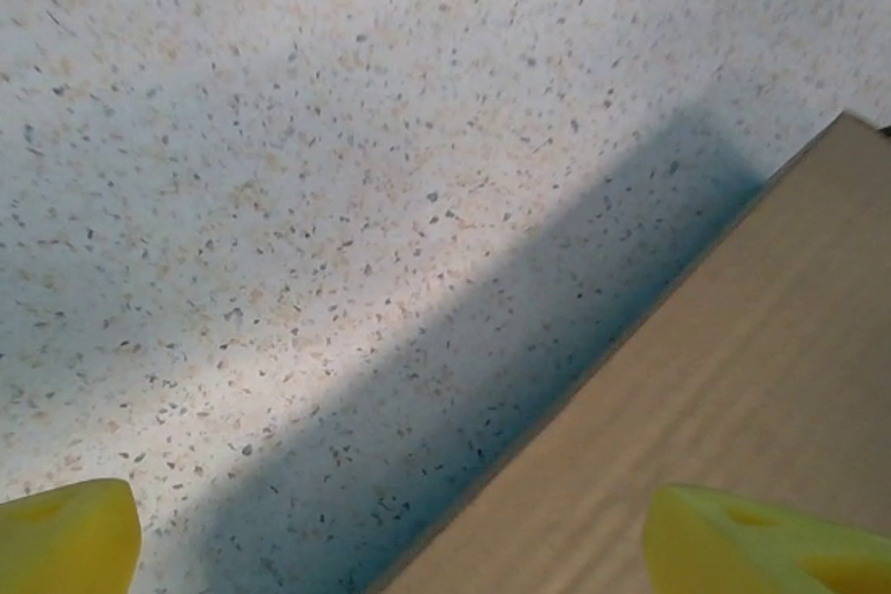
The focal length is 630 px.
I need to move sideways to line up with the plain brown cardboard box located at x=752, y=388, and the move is 10 centimetres to the right.
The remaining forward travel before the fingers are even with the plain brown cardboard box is 8 centimetres.
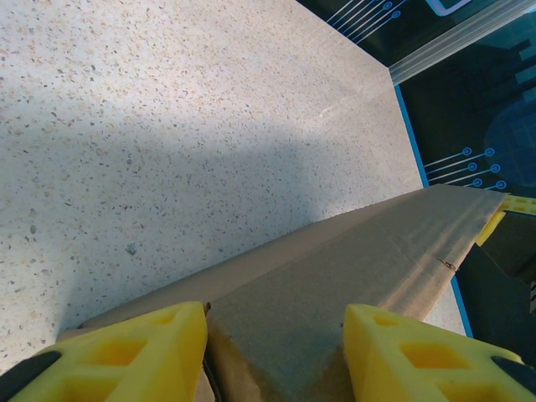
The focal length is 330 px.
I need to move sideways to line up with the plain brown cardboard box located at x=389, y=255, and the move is 5 centimetres to the right.
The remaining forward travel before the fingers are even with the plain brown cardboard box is 6 centimetres.
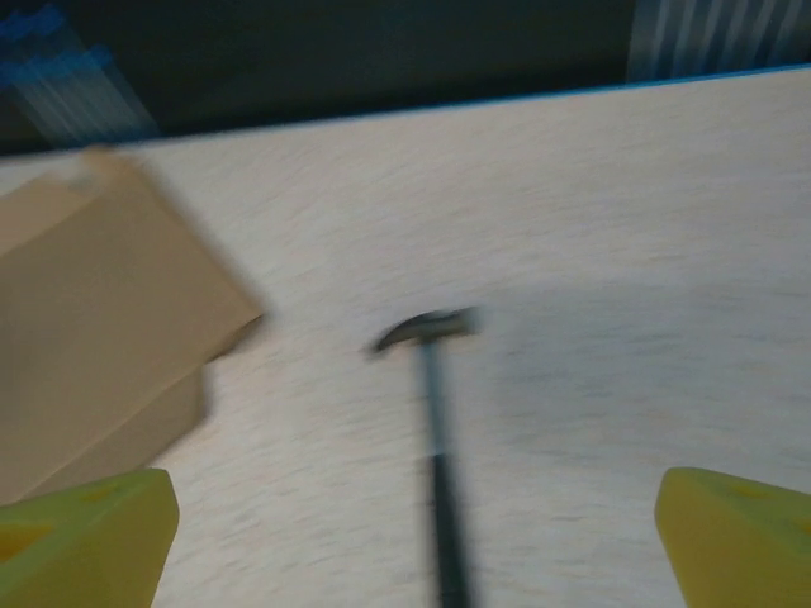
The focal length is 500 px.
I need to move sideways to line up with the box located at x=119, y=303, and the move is 23 centimetres to the left.
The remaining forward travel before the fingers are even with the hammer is 20 centimetres.
